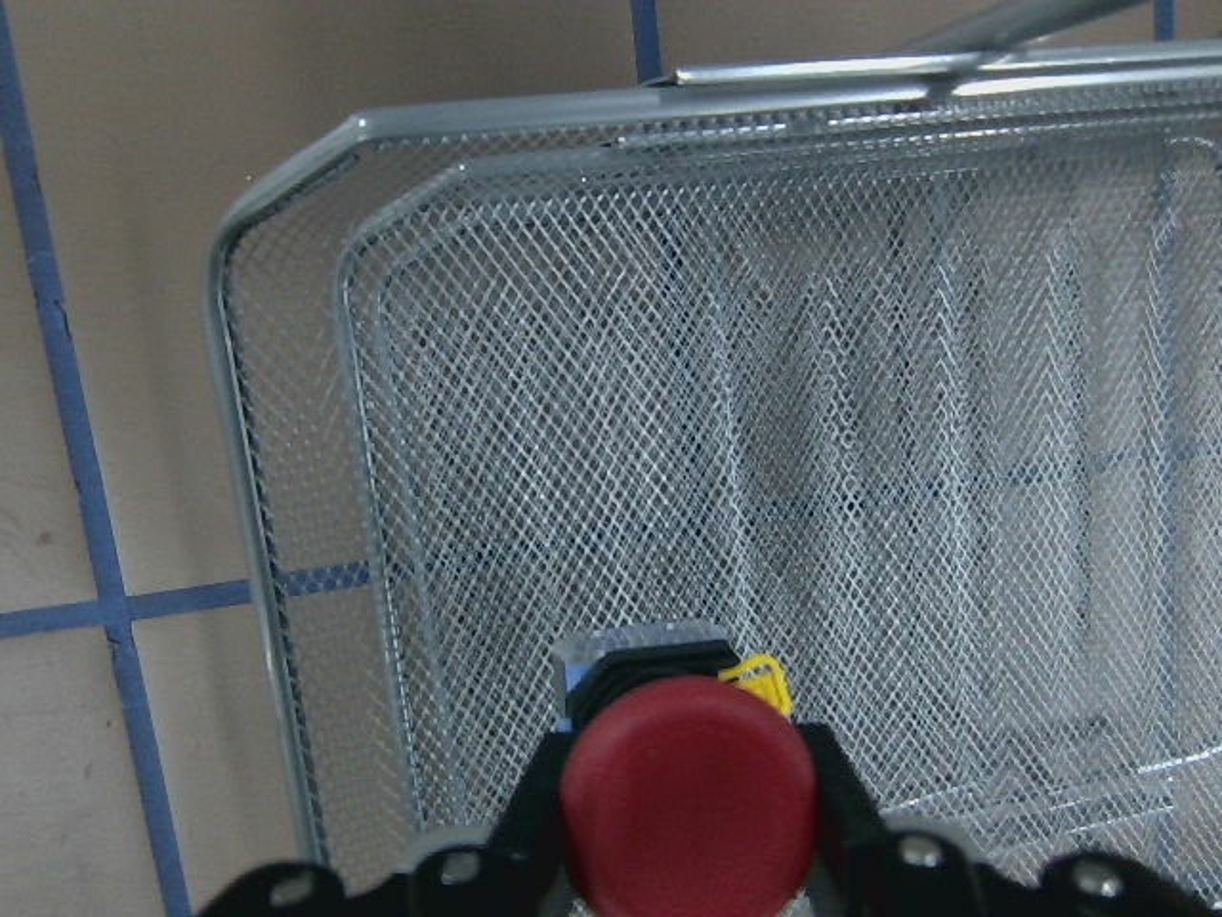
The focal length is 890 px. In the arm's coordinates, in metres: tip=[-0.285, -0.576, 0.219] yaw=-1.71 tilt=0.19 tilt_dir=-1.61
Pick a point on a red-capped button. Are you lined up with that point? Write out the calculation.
Red-capped button: pixel (688, 791)
Where the gripper would land: (680, 778)
Gap right in the picture ≈ -0.005 m
Gap up in the picture ≈ 0.009 m
Picture right, in the arm's axes = (cos(yaw), sin(yaw)) = (cos(-1.71), sin(-1.71)) = (-0.139, -0.990)
Picture up, in the arm's axes = (-sin(yaw), cos(yaw)) = (0.990, -0.139)
Move = gap right · picture right + gap up · picture up = -0.005 · (-0.139, -0.990) + 0.009 · (0.990, -0.139) = (0.010, 0.004) m
New position = tip + move = (-0.285, -0.576) + (0.010, 0.004) = (-0.275, -0.572) m
Length of the move = √(0.010² + 0.004²) = 0.011 m
Lined up (within 0.02 m)? 0.011 < 0.02, so yes
